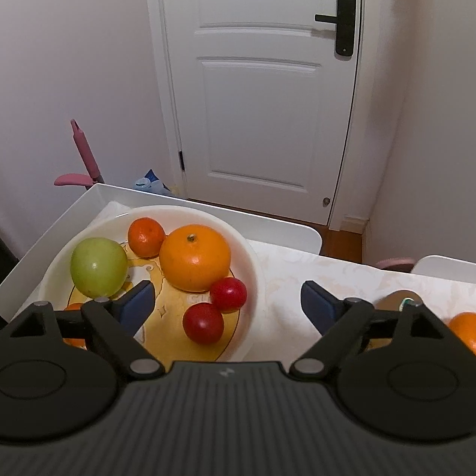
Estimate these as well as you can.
Query: Which way, right or left in the image, would the orange at 194,254 be shoved if the green fruit at 98,263 were pushed straight into it?
Result: Right.
Query: Working rightmost-first in the camera view, which should be grasped before the other, the green fruit at 98,263 or the orange at 194,254?
Result: The orange.
